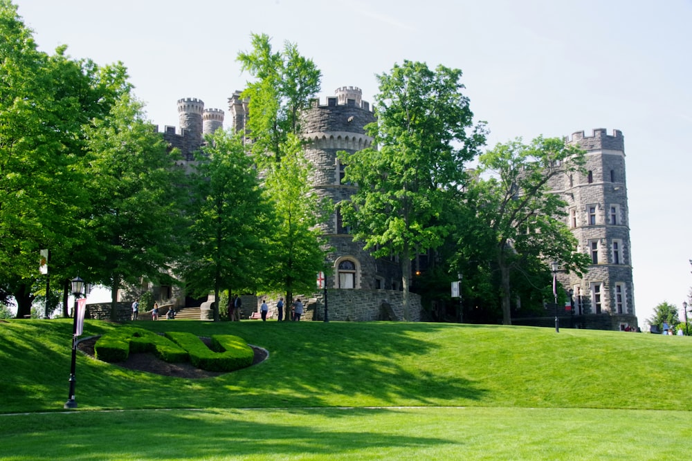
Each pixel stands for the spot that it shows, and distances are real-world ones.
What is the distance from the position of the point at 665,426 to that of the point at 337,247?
3114cm

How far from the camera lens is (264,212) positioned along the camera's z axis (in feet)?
121

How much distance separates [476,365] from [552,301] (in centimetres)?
2771

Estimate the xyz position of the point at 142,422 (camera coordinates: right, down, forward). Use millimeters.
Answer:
(-5339, 5040, 18125)

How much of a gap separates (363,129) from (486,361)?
80.7 ft

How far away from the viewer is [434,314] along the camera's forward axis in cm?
5559

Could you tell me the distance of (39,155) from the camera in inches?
986

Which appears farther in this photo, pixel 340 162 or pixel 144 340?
pixel 340 162

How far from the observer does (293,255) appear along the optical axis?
38.5 meters

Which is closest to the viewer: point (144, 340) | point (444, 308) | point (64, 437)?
point (64, 437)

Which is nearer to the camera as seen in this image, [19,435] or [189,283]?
[19,435]

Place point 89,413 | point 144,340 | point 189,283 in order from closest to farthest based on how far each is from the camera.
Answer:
1. point 89,413
2. point 144,340
3. point 189,283

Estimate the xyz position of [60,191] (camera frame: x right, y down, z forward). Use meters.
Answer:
(-10.97, -1.52, 26.58)

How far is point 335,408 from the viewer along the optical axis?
22984 millimetres

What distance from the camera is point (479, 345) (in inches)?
1233

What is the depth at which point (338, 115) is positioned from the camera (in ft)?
162

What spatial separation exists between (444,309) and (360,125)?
1697cm

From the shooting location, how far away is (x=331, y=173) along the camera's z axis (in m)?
49.0

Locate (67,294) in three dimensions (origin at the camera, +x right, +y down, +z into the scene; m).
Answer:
(-15.70, 3.63, 39.00)

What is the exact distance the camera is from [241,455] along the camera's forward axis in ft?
39.2

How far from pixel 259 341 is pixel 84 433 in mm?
15438

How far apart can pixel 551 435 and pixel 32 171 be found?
801 inches

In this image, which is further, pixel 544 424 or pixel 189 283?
pixel 189 283
